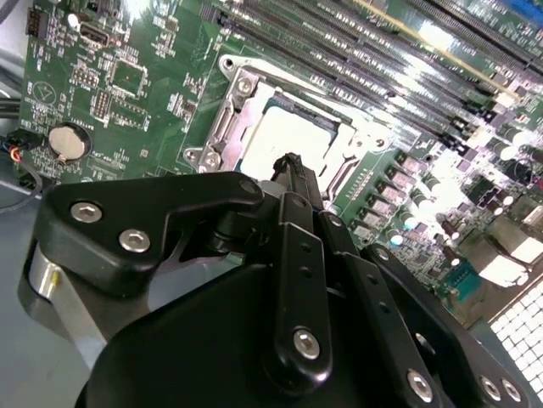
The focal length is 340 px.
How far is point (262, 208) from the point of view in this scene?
0.118 metres

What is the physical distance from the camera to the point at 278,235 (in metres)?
0.099

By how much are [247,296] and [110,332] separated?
3.0 cm

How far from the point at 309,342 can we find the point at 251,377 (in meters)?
0.013

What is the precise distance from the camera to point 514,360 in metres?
0.191

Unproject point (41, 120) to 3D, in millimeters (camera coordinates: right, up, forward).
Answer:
(-132, 46, 191)

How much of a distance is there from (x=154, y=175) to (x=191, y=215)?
0.404 ft

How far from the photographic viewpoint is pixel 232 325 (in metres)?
0.070

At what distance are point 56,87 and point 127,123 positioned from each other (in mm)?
41

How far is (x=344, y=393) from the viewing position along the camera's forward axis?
6.7 centimetres

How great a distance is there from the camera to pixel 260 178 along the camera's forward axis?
19.8 cm

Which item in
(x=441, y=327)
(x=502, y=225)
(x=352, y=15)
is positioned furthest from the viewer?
(x=502, y=225)

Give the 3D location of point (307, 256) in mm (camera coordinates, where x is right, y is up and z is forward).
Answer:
(10, -15, 92)

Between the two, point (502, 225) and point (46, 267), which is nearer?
point (46, 267)

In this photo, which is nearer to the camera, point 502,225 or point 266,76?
point 266,76

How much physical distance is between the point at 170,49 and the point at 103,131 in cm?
6.3

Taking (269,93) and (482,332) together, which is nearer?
(269,93)

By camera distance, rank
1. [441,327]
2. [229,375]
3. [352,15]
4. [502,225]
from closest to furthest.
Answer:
[229,375], [441,327], [352,15], [502,225]

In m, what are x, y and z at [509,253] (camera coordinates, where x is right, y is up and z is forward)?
(0.143, -0.031, 0.199)

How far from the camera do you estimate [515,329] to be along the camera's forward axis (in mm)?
197

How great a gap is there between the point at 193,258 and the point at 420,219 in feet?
0.548

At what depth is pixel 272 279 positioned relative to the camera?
0.083m

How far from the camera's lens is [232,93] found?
178mm
